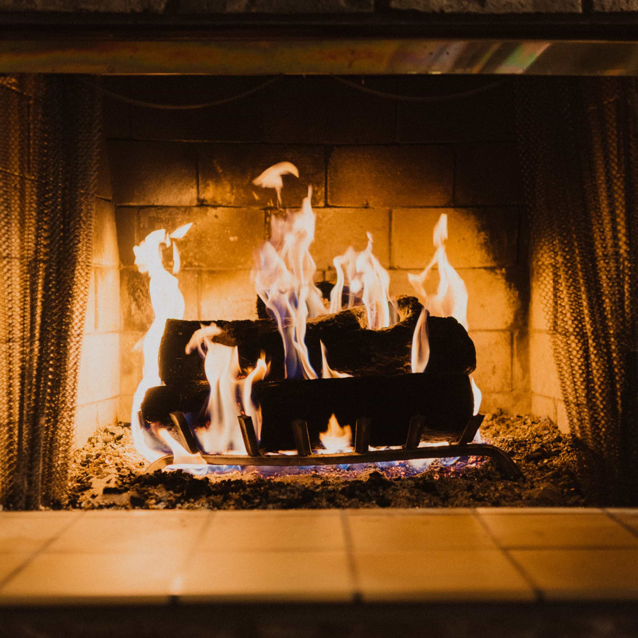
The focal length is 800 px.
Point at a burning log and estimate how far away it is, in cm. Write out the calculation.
Position in the image: (341, 403)
Edge pixels: (142, 407), (473, 405)
Apparent size = sqrt((473 - 142)^2 + (407 - 405)^2) = 331 px
Real size: about 51.8 cm
Distance from the camera = focal length * real size / apparent size = 800 * 51.8 / 331 = 125.2 cm
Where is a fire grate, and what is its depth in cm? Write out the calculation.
Position in the image: (352, 456)
Edge pixels: (142, 424), (508, 456)
Apparent size = sqrt((508 - 142)^2 + (456 - 424)^2) = 367 px
Real size: about 56.2 cm
Distance from the camera = focal length * real size / apparent size = 800 * 56.2 / 367 = 122.5 cm
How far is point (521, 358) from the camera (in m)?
1.595
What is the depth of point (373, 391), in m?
1.249
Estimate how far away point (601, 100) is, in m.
1.140
